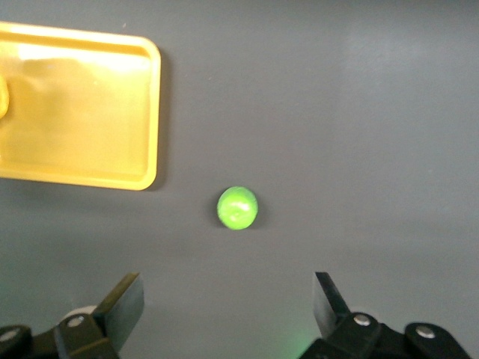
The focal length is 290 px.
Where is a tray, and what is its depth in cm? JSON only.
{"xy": [78, 125], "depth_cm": 53.9}
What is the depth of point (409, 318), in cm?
62.3
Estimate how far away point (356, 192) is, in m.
0.564
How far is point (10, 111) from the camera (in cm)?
53.4
